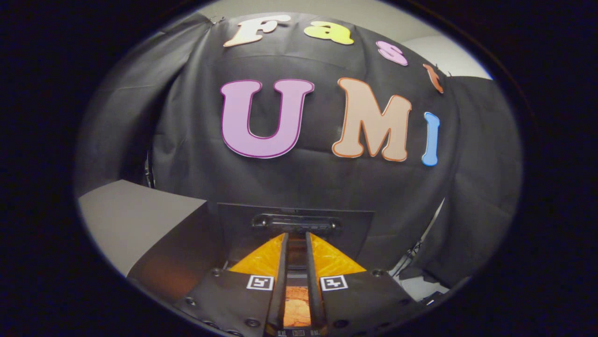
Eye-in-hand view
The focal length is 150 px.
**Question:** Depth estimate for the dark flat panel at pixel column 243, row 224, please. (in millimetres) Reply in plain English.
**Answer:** From the lens, the dark flat panel at pixel column 243, row 224 is about 297 mm away.

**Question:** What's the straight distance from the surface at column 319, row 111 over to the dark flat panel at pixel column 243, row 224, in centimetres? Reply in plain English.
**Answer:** The real-world distance between the surface at column 319, row 111 and the dark flat panel at pixel column 243, row 224 is approximately 39.7 cm.

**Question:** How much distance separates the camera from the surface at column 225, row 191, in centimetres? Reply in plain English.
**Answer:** The z-distance from the camera to the surface at column 225, row 191 is 49.7 cm.

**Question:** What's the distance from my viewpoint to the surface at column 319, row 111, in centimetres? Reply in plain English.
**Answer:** In this image, the depth of the surface at column 319, row 111 is roughly 41.3 cm.

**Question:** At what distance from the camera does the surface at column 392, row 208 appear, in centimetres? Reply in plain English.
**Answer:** In camera coordinates, the surface at column 392, row 208 has a depth of 54.8 cm.

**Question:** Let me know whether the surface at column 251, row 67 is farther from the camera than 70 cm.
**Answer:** no

